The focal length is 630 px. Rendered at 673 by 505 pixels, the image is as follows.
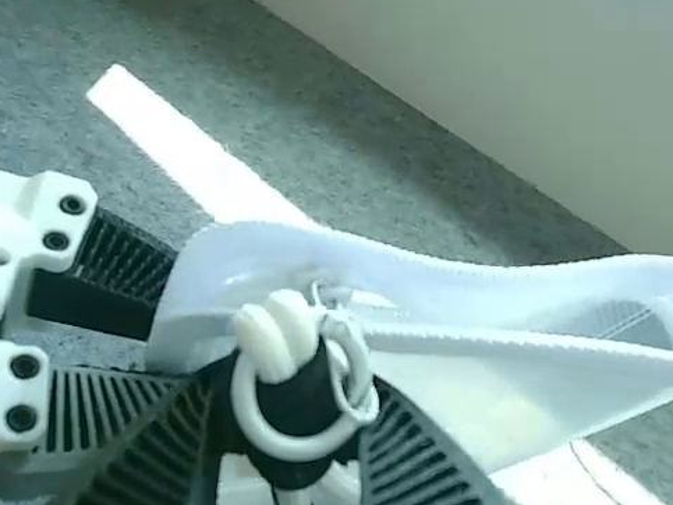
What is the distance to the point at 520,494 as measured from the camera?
0.334 m

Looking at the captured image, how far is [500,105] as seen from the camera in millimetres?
537

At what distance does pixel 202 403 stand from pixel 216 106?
1.404ft

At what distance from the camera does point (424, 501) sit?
87 mm

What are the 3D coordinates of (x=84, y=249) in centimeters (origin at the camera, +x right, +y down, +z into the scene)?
(-5.9, -0.1, 14.5)

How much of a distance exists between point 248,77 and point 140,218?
0.672 ft

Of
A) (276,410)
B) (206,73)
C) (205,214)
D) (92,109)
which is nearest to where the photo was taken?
(276,410)

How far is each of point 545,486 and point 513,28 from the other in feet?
1.125

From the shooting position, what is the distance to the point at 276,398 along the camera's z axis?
4.36 inches

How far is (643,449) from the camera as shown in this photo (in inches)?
14.75

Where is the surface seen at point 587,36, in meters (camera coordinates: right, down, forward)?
(0.184, -0.158, 0.469)

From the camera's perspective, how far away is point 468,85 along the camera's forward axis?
0.548 meters

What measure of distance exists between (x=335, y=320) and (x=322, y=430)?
0.065 feet

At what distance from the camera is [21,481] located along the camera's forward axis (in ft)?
0.391

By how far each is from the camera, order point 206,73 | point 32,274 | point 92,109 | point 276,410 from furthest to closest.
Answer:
point 206,73, point 92,109, point 32,274, point 276,410

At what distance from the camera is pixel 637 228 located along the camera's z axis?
0.507 m

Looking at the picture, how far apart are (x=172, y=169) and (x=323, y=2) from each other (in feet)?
0.889

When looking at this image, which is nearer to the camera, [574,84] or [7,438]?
[7,438]

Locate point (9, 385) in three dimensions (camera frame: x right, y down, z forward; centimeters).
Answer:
(-6.2, 2.5, 11.8)

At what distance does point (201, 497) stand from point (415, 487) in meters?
0.031

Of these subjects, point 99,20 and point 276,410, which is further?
point 99,20

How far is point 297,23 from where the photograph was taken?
642mm

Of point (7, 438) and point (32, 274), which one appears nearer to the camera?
point (7, 438)
